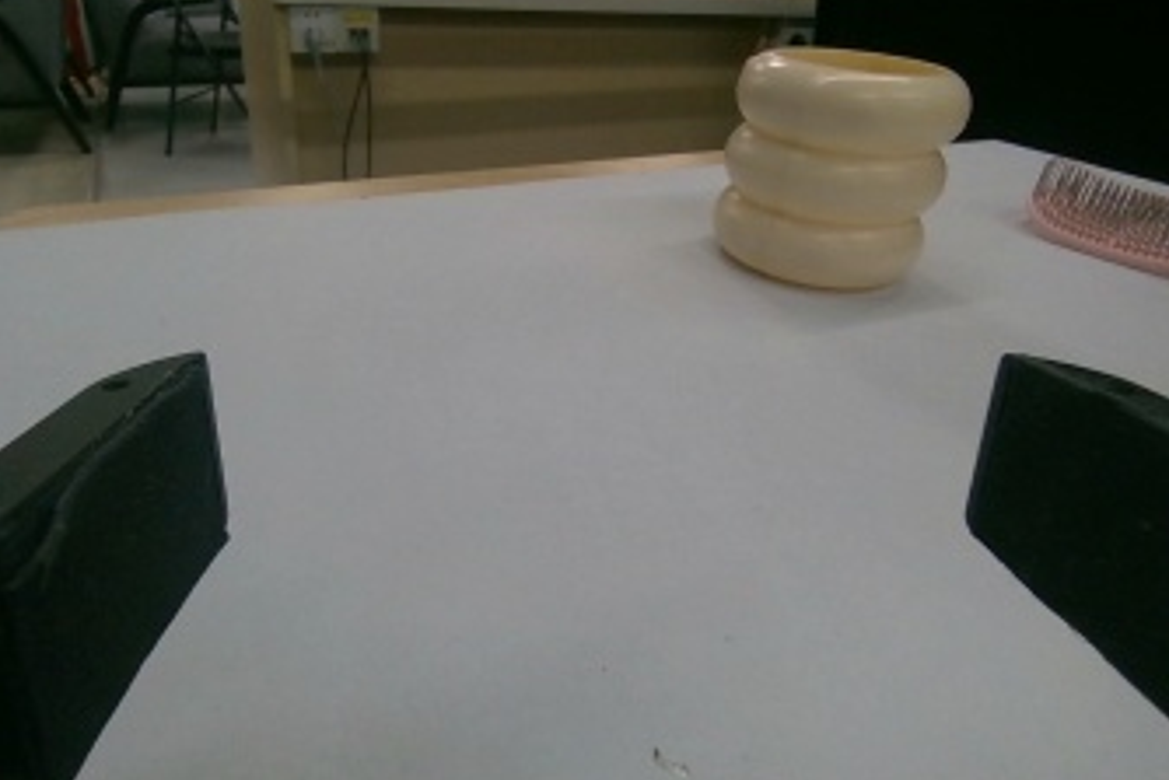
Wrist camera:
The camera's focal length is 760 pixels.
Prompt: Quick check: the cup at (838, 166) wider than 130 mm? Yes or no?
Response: No

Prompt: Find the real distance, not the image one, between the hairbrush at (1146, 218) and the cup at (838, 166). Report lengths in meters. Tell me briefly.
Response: The distance separating the hairbrush at (1146, 218) and the cup at (838, 166) is roughly 0.25 m.

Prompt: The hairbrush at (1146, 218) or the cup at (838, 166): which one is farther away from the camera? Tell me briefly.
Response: For the hairbrush at (1146, 218) versus the cup at (838, 166), the deeper object is the hairbrush.

